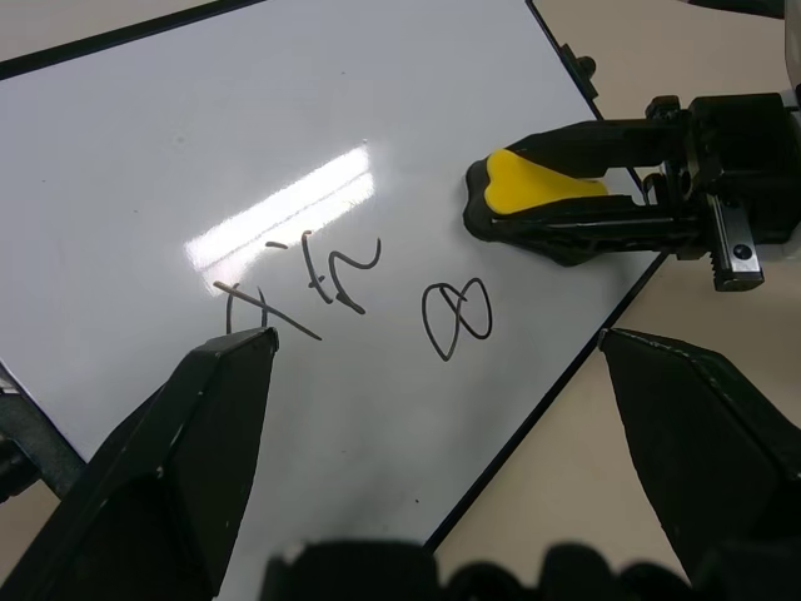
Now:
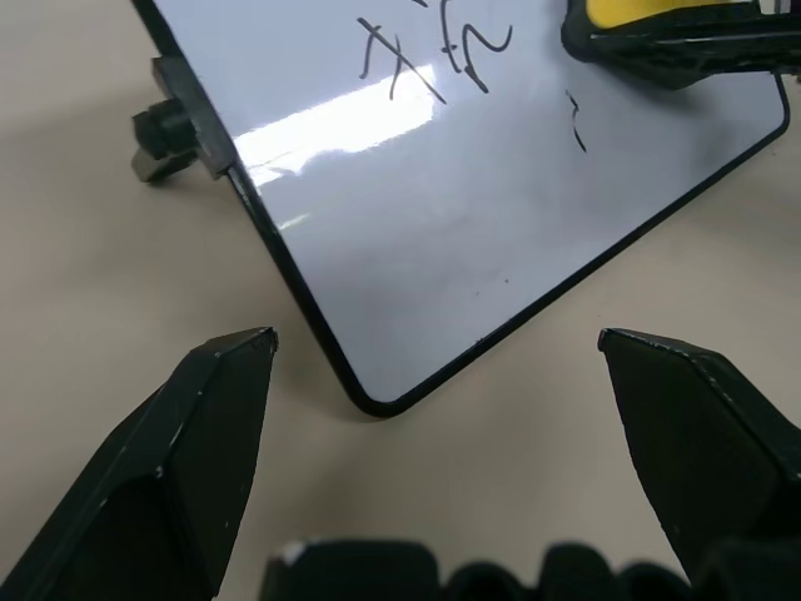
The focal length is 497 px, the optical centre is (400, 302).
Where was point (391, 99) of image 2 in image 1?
hidden
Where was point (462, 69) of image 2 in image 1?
[333, 298]
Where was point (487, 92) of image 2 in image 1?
[364, 312]
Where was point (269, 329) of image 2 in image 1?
on the gripper
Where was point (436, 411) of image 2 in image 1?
out of view
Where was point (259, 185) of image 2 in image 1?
hidden
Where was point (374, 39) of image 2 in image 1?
[234, 298]
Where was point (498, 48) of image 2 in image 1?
[369, 265]
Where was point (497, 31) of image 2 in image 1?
[365, 249]
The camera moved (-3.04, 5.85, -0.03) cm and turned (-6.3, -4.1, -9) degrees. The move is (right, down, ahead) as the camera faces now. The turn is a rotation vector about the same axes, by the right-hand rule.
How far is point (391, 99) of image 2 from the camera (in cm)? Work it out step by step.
Same point in image 1: hidden, so can't triangulate
Depth by eye ≈ 15.9 cm
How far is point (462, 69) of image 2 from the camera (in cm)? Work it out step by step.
Same point in image 1: (333, 298)
Lens distortion: small
With the camera's turn undone = (333, 298) rotated by (6.3, 4.1, 9) degrees = (374, 236)
Shift in y = 236 − 69 = 167 px
Pixels from centre = 236 − 302 = -66 px
Depth = (focal length × move down − pixels from centre × move ahead) ÷ shift = (497 × 5.85 − (-66) × (-0.03)) ÷ 167 = (2907.45 − 1.98) ÷ 167 = 2905.47 ÷ 167 = 17.4 cm
